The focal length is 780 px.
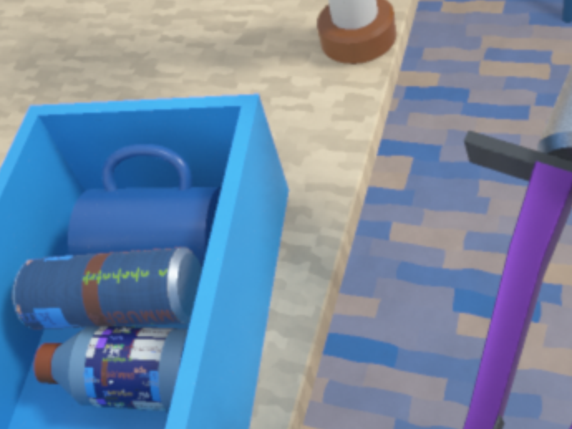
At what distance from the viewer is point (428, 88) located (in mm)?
1703

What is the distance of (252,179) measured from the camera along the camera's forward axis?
0.57m

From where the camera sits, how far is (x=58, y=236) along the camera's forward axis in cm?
66.6

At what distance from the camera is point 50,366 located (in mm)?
575

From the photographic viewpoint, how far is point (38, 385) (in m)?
0.61

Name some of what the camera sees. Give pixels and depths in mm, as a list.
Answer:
- bottle (115, 366): 547 mm
- can (108, 289): 542 mm

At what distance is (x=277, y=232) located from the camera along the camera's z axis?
646 millimetres

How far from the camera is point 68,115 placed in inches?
24.63

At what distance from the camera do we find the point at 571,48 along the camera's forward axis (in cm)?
169.0
